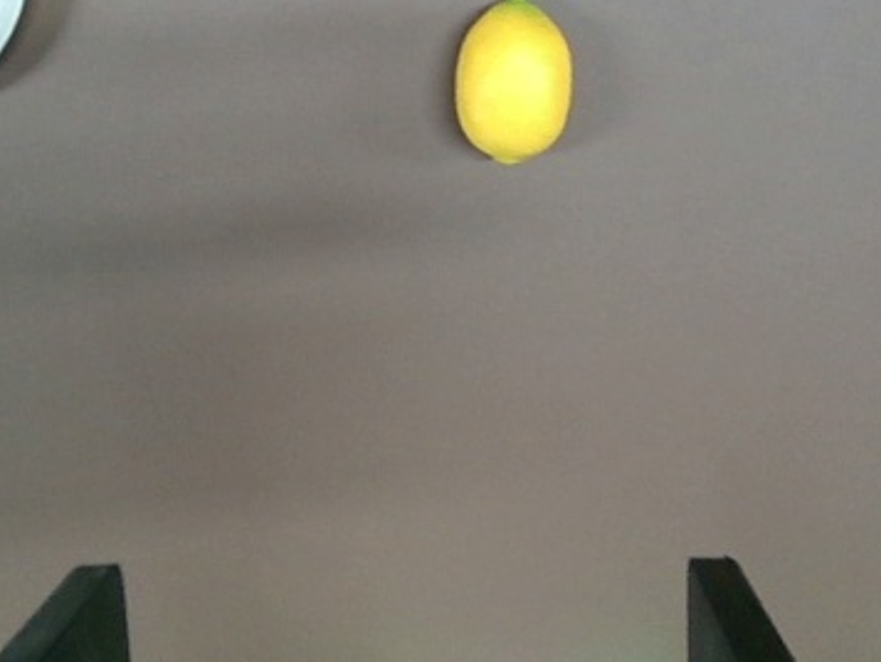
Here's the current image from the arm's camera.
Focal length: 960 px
how much left or right till im lined up with the lemon seen at (512, 67)
Round it.
=> right: 3 centimetres
How far vertically does the lemon seen at (512, 67) sit from the gripper's forward line, in the gripper's own frame? Round it.
=> up: 10 centimetres
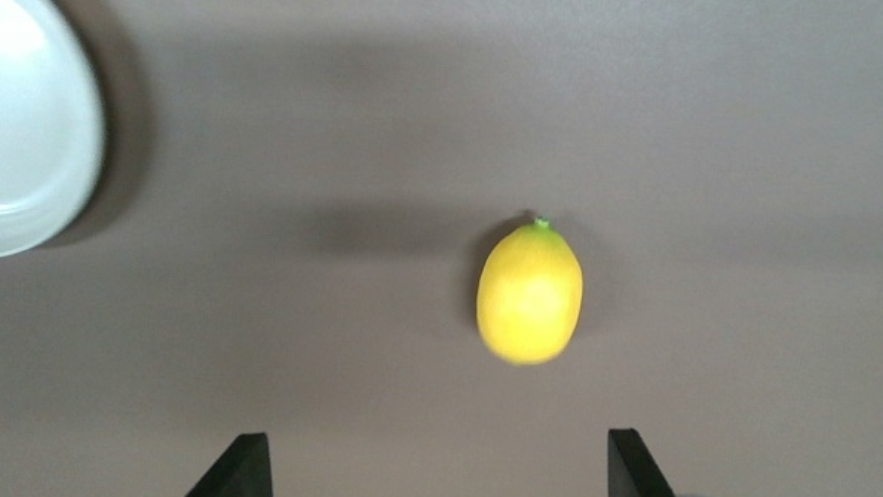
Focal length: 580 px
how much left or right till im lined up with the lemon seen at (532, 278)
Round it.
=> right: 4 centimetres
How far vertically does the plate seen at (51, 100) sit from the gripper's forward line, in the gripper's own frame? Round it.
=> up: 11 centimetres
